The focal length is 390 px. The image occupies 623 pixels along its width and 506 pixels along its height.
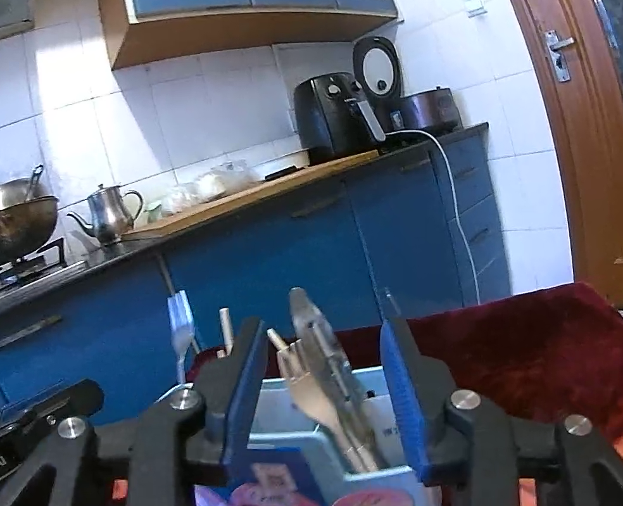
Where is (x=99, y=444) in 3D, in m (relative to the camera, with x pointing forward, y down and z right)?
(0.073, 0.045, -0.049)

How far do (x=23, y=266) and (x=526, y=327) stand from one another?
91.6cm

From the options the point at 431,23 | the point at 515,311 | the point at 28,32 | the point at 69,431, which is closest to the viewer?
the point at 69,431

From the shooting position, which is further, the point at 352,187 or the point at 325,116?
the point at 325,116

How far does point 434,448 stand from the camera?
7.3 cm

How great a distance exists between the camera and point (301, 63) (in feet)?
4.714

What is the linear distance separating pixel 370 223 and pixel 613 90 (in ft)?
3.057

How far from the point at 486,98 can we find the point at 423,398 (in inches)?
58.26

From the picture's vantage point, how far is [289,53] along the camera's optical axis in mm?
1402

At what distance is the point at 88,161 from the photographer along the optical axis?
0.994 meters

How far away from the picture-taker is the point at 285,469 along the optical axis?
18.7cm

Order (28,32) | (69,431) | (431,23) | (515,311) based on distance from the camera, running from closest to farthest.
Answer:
(69,431) < (515,311) < (28,32) < (431,23)

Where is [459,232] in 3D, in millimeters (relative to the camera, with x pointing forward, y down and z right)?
(1229, -65, 494)

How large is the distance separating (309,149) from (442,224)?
1.595 ft

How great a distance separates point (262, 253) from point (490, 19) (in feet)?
3.840

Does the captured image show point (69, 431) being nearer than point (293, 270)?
Yes

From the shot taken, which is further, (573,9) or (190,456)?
(573,9)

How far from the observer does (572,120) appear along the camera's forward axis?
1.036 meters

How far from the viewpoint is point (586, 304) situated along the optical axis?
36.5 cm

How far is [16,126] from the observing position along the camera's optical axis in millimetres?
847

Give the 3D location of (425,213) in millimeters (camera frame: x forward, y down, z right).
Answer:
(1113, -114, 336)

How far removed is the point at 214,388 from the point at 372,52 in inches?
61.71

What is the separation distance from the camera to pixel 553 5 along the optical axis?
898mm
